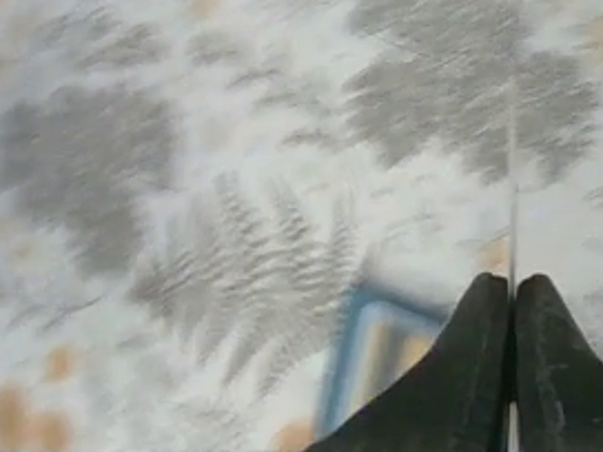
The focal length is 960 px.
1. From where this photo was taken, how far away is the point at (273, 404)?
44.5 cm
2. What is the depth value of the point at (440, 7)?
38.9 cm
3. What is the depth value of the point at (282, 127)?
44.6 cm
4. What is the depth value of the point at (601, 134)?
33.9 cm
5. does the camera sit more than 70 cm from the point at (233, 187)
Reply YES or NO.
NO
